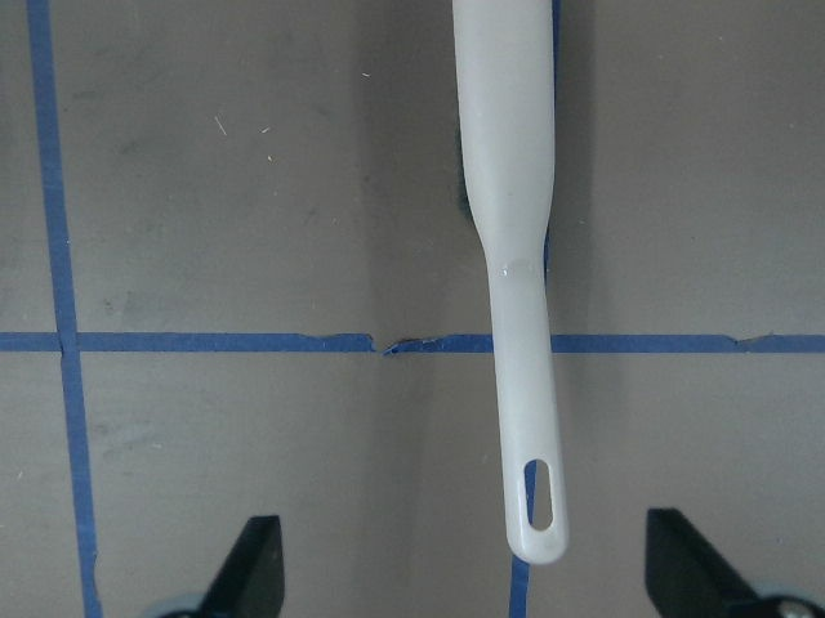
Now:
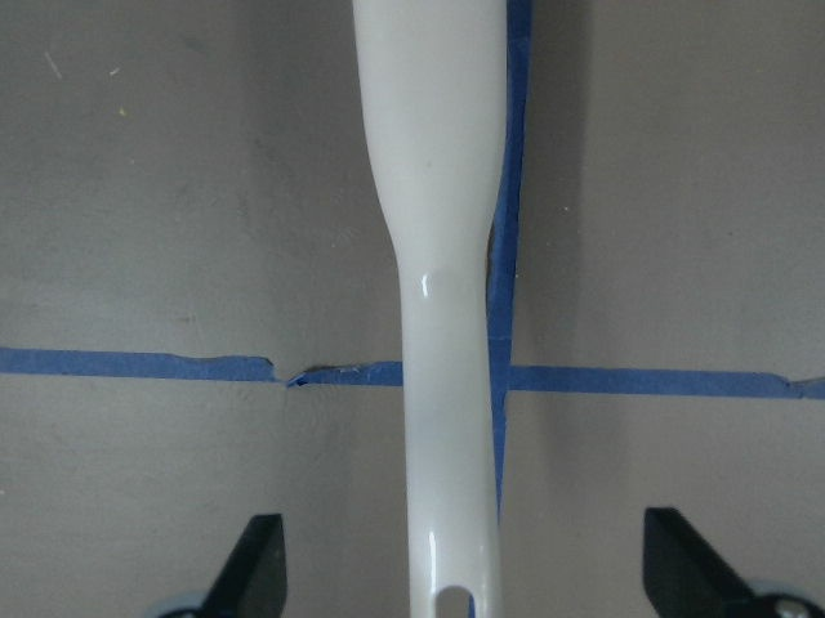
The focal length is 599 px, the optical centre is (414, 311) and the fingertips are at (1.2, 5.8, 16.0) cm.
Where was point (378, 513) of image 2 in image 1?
[448, 450]
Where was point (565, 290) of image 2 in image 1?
[581, 279]
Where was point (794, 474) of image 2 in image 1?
[744, 408]
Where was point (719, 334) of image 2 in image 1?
[688, 306]
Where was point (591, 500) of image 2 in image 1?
[602, 432]
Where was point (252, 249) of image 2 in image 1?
[360, 255]
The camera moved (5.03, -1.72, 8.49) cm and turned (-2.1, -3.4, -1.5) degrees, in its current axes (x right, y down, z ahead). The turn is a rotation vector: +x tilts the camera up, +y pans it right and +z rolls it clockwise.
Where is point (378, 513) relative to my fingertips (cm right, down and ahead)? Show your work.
Match in image 1: (448, 450)
Lens distortion: small
Without the rotation = (448, 450) rotated by (2.1, 3.4, 1.5) degrees = (480, 429)
Disparity in x = 480 − 378 = 102 px
Pixels from centre = 480 − 414 = 66 px
Depth = (focal length × move right − pixels from centre × move ahead) / disparity = (599 × 5.03 − 66 × 8.49) / 102 = (3012.97 − 560.34) / 102 = 2452.63 / 102 = 24.0 cm
Right of the camera = (x − centre x) × depth / focal length = (378 − 414) × 24.0 / 599 = -1.4 cm
Down from the camera = (y − centre y) × depth / focal length = (513 − 311) × 24.0 / 599 = 8.1 cm
Offset = (right, down, depth) − fingertips = (-1.4, 8.1, 24.0) − (1.2, 5.8, 16.0) = (-2.6, 2.3, 8.0) cm
Between the fingers? no
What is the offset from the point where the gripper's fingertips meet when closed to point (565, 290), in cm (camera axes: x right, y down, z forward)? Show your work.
Match in image 1: (581, 279)
Lens distortion: small
Without the rotation = (581, 279) rotated by (2.1, 3.4, 1.5) degrees = (622, 261)
Disparity in x = 622 − 565 = 57 px
Pixels from centre = 622 − 414 = 208 px
Depth = (focal length × move right − pixels from centre × move ahead) / disparity = (599 × 5.03 − 208 × 8.49) / 57 = (3012.97 − 1765.92) / 57 = 1247.05 / 57 = 21.9 cm
Right of the camera = (x − centre x) × depth / focal length = (565 − 414) × 21.9 / 599 = 5.5 cm
Down from the camera = (y − centre y) × depth / focal length = (290 − 311) × 21.9 / 599 = -0.8 cm
Offset = (right, down, depth) − fingertips = (5.5, -0.8, 21.9) − (1.2, 5.8, 16.0) = (4.3, -6.6, 5.9) cm
Between the fingers? no
